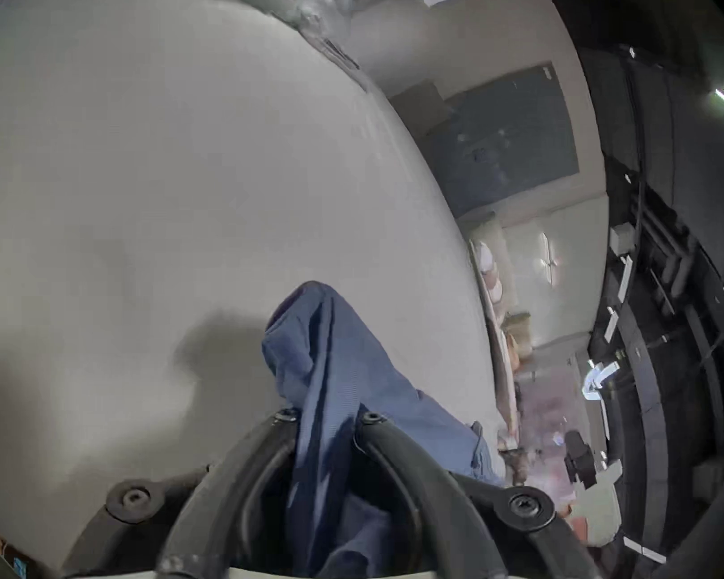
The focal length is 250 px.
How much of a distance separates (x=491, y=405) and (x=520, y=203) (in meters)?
2.90

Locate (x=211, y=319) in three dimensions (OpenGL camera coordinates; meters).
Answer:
(-0.070, -0.014, -0.105)

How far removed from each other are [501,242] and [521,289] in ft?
4.16

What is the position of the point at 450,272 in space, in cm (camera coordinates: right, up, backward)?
(25.5, 5.0, -70.3)

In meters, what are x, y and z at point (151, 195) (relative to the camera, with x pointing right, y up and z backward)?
(-0.099, 0.046, -0.088)

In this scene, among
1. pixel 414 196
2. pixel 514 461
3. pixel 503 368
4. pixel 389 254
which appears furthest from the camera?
pixel 514 461

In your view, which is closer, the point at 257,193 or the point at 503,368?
the point at 257,193

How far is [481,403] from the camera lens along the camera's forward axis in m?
0.68

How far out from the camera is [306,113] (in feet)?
0.82

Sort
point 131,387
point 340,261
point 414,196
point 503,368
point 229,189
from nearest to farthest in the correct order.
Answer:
1. point 131,387
2. point 229,189
3. point 340,261
4. point 414,196
5. point 503,368

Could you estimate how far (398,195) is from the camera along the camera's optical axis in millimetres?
455

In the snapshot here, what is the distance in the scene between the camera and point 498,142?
2307mm

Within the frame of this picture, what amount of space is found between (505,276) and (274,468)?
401.5cm

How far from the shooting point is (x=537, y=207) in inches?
109.45

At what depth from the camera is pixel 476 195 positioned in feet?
9.40

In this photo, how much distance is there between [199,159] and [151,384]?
0.12 meters

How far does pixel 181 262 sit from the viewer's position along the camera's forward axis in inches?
3.85

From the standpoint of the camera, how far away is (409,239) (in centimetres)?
42.2

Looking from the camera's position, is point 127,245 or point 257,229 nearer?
point 127,245

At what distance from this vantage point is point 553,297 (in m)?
3.84

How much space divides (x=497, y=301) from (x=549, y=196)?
1.63 m

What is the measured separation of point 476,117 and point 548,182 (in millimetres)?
1270

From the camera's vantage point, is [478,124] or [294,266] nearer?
[294,266]
